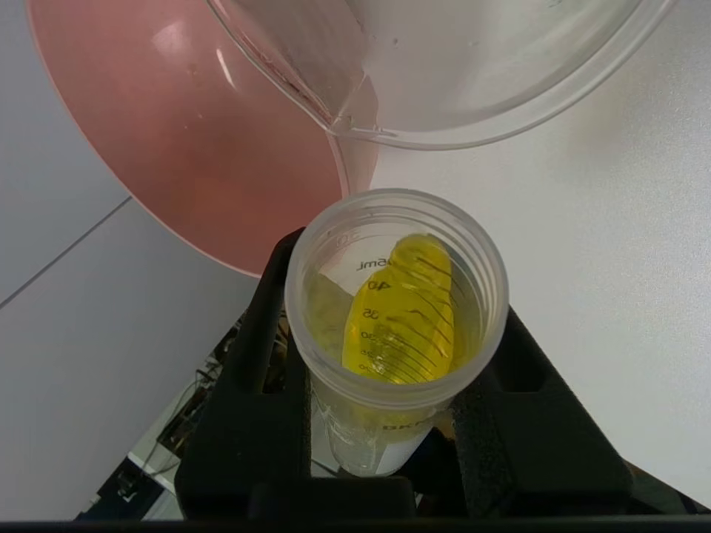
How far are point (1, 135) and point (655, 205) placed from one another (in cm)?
32.5

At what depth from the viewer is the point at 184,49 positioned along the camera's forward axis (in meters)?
0.22

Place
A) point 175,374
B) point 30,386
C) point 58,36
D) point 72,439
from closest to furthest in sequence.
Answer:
1. point 58,36
2. point 30,386
3. point 72,439
4. point 175,374

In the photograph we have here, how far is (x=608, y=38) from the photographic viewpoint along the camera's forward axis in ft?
0.52

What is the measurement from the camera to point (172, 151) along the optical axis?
0.788 feet

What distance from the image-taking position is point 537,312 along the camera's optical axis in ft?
0.88

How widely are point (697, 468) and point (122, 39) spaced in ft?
1.27

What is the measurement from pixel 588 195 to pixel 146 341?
470 mm

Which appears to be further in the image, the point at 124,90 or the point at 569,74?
the point at 124,90

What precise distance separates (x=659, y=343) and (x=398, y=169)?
153 mm

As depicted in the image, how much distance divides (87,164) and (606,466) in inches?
13.81

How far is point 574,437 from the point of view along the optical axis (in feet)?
0.23

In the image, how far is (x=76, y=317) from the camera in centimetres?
38.9

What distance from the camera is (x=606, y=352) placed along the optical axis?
261 millimetres

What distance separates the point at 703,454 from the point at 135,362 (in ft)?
1.65

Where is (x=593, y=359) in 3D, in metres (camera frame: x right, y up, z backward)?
(0.132, -0.052, -0.271)

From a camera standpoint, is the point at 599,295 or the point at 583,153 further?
the point at 599,295

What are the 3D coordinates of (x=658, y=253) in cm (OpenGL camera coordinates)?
(12.6, 0.5, -20.3)

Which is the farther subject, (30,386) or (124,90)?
(30,386)

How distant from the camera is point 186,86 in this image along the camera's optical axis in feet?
0.76

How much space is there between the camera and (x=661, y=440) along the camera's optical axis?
0.953 ft

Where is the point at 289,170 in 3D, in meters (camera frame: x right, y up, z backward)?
(-0.034, 0.049, -0.242)

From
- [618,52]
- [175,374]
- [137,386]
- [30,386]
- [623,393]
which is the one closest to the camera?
[618,52]
